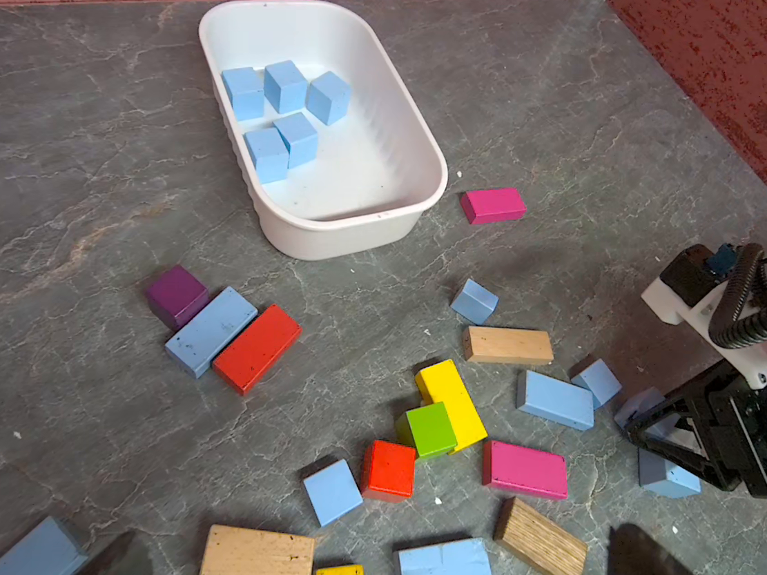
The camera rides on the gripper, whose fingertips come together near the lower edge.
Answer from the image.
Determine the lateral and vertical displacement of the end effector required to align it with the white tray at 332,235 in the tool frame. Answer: 0.034 m to the left, 0.036 m down
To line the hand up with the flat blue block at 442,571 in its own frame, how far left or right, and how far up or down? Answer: 0.040 m to the right, 0.194 m down
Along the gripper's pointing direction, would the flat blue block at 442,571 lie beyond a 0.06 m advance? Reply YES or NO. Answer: YES
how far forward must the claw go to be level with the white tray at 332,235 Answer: 0.262 m
